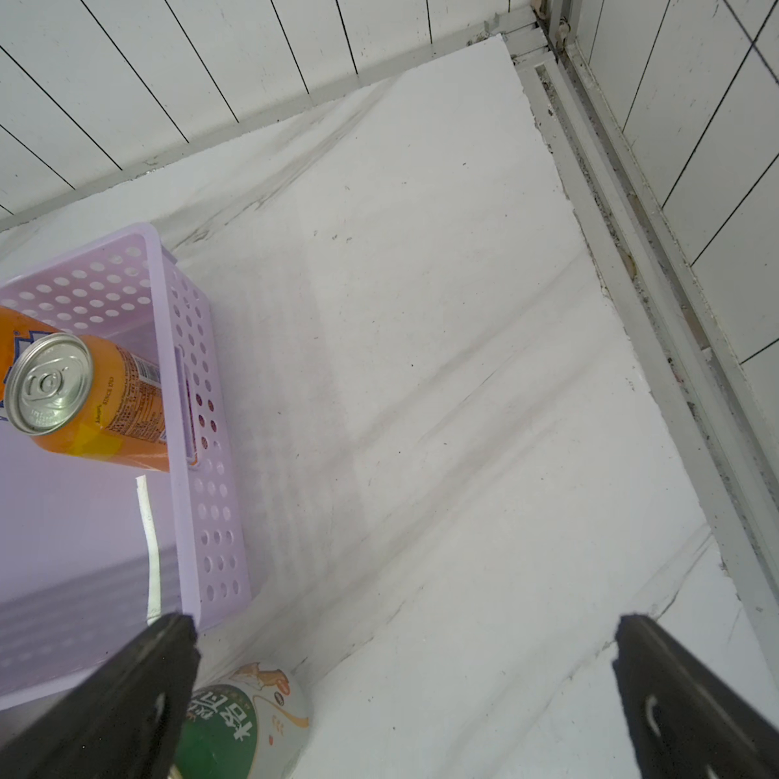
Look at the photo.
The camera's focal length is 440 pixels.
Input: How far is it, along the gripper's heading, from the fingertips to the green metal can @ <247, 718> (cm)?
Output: 6.4 centimetres ahead.
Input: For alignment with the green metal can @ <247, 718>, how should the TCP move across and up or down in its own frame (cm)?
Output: It's 8.1 centimetres to the left and 14.7 centimetres down.
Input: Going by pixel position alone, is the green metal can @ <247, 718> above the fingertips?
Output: No.
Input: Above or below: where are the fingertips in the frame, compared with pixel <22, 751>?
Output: The fingertips appear above pixel <22, 751> in the frame.
